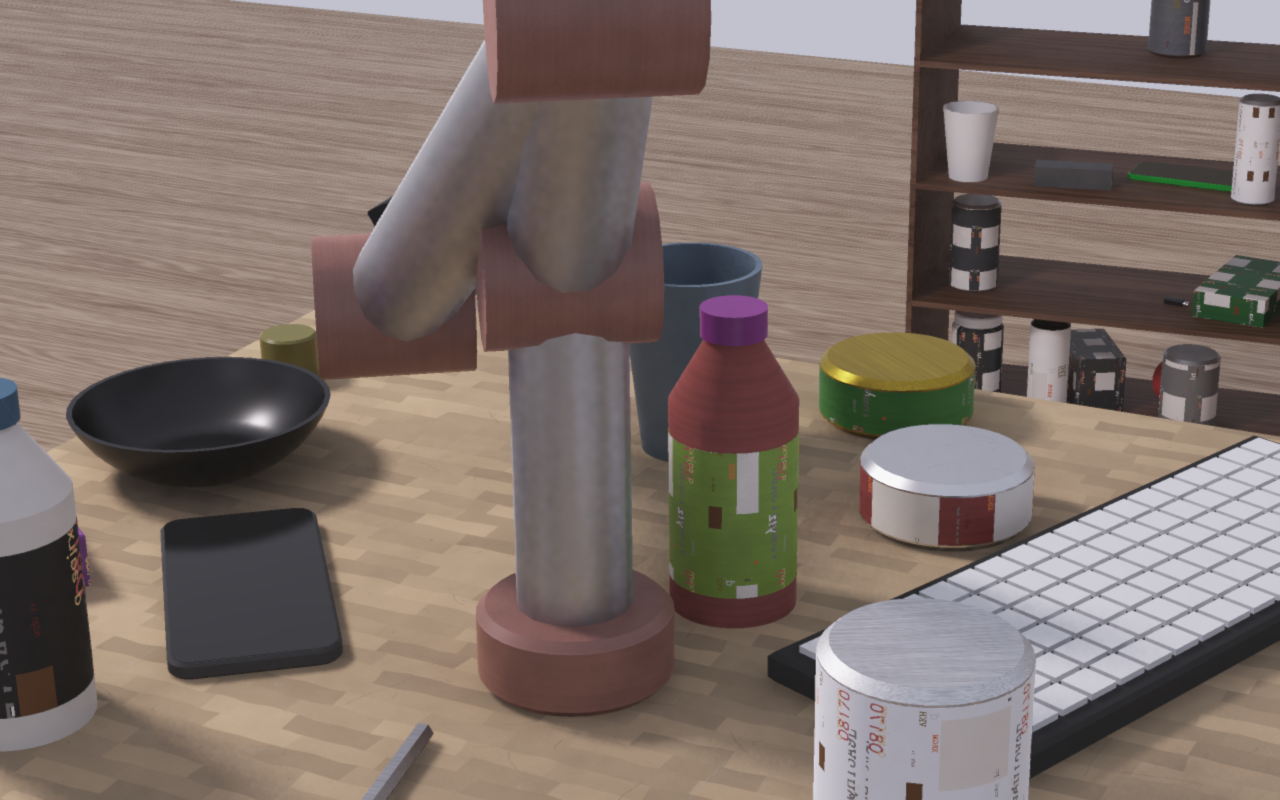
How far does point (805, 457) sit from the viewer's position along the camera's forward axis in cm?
120.1

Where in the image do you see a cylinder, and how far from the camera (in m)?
(291,345), 1.296 m

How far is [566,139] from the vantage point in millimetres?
794

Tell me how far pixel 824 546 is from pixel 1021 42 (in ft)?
6.63

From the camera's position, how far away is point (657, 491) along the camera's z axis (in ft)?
3.81

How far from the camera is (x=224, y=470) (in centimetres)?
114.5

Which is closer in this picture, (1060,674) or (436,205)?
(436,205)

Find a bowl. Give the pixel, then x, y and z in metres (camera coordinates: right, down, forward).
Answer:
(199, 418), at (-0.241, 0.010, 1.240)

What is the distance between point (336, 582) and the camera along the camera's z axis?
1067 millimetres

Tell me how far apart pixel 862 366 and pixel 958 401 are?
0.06 meters

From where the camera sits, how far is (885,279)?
415.6 cm

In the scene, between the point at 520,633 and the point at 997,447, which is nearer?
the point at 520,633

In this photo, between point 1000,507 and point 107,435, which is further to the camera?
point 107,435

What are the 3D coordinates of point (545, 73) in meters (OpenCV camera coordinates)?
(-0.031, -0.107, 0.743)

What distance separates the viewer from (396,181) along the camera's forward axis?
15.766ft

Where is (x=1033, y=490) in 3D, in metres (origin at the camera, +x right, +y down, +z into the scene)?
(0.193, 0.044, 1.114)

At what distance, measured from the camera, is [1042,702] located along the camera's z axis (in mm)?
920

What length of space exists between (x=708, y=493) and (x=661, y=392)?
189 millimetres

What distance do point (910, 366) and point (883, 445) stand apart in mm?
114
